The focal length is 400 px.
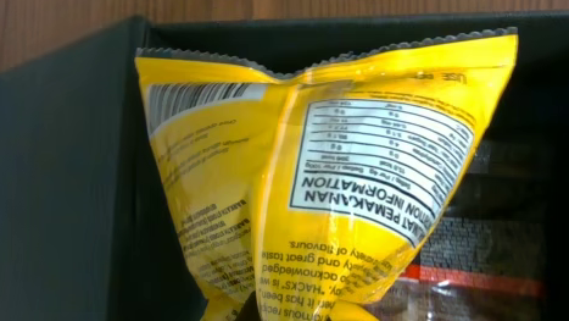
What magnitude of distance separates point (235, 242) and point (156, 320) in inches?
3.87

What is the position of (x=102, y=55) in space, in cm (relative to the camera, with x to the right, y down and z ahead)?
(-7.5, -4.3, 16.3)

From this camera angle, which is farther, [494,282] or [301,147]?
[494,282]

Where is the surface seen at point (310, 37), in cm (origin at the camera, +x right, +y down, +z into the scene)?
(1.0, -4.8, 15.5)

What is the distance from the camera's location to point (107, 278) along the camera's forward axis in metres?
0.149

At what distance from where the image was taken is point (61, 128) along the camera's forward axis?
0.184m

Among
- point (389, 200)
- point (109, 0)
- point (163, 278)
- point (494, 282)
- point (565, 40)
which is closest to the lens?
point (389, 200)

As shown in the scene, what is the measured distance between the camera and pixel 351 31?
0.483 feet

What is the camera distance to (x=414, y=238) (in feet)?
0.278

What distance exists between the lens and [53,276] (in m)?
0.177

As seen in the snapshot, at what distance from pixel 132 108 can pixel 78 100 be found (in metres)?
0.042

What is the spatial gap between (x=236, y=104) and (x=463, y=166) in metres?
0.056

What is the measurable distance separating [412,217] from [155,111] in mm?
70

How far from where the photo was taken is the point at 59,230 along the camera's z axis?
0.177m

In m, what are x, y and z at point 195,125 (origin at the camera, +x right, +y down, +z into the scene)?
(-0.022, -0.009, 0.097)

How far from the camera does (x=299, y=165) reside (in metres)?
0.084

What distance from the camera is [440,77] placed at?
95 mm

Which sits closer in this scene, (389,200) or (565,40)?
(389,200)

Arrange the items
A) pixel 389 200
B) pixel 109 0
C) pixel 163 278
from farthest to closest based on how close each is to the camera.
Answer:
pixel 109 0, pixel 163 278, pixel 389 200

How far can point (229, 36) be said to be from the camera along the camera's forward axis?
158 millimetres

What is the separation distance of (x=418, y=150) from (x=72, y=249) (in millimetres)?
150

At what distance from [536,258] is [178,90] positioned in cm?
18.3
